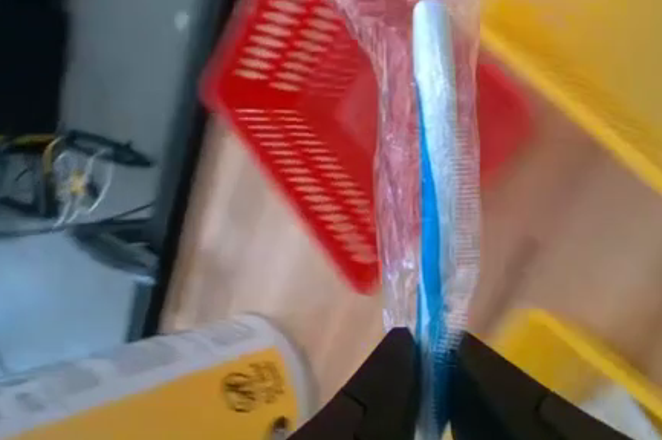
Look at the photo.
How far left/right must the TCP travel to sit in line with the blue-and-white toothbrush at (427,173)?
2 millimetres left.
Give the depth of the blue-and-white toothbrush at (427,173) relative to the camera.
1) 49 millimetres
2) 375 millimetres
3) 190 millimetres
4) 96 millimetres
4
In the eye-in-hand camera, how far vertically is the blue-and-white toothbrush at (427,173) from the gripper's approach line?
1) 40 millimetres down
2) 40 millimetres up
2
